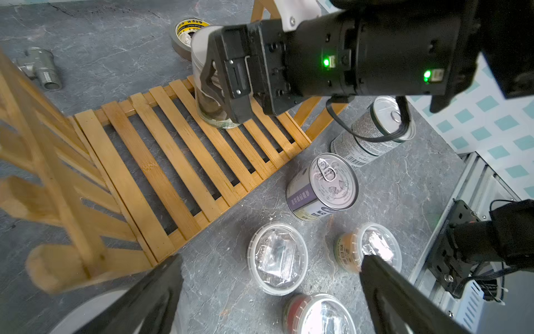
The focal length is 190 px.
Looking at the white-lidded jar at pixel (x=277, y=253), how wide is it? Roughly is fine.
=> about 7 centimetres
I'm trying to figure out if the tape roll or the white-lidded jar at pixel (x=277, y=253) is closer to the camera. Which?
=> the white-lidded jar
